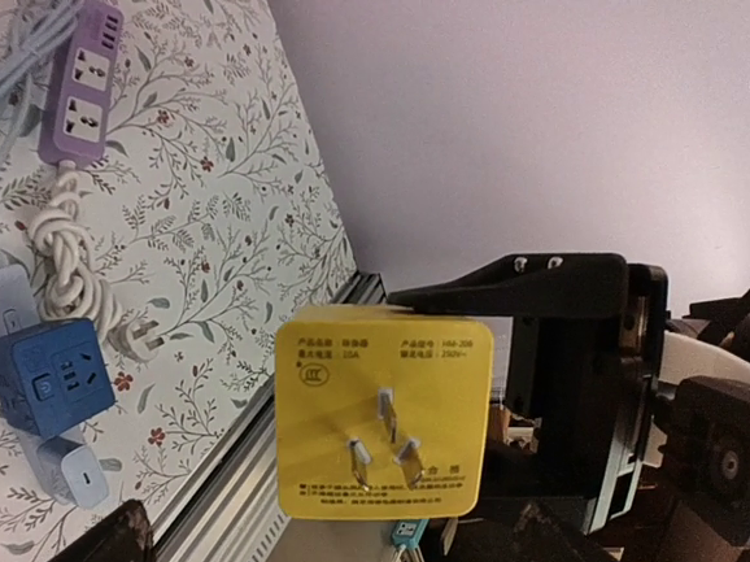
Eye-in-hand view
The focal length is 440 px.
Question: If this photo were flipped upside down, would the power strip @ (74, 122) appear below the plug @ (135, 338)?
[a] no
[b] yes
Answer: b

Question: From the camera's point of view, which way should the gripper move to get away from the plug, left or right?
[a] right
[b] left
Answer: a

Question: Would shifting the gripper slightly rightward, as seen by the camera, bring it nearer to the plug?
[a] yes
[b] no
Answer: b

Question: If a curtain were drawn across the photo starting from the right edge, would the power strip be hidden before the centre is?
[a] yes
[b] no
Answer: b

